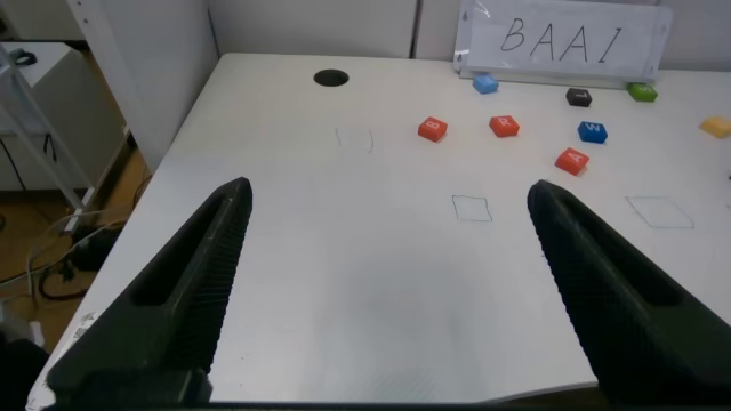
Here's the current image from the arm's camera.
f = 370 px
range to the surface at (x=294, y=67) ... 64.0 centimetres.
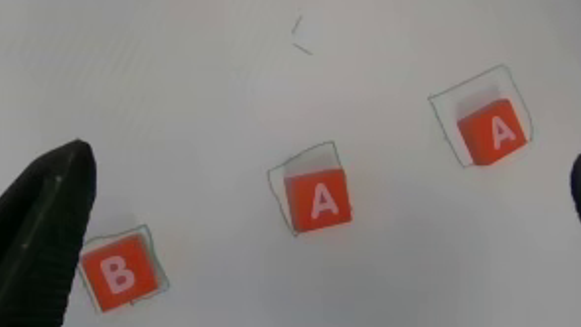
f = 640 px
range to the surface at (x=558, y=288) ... 40.0 centimetres.
